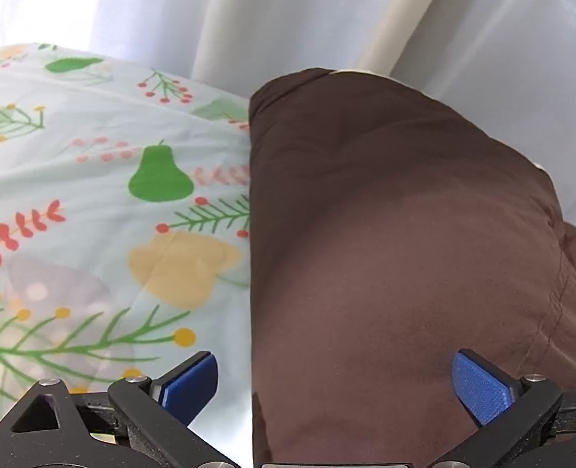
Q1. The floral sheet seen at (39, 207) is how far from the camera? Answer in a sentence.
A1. It's 26.7 centimeters away.

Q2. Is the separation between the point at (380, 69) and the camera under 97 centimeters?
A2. Yes

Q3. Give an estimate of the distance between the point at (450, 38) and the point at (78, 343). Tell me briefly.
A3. ~53.2 centimeters

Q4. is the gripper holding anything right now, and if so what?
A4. The jaws are open and it isn't holding anything.

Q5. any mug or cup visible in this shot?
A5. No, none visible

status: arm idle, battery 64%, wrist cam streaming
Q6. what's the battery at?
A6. 64%

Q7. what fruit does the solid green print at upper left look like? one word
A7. Pear

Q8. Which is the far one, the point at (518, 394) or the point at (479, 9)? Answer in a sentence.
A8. The more distant is the point at (479, 9).

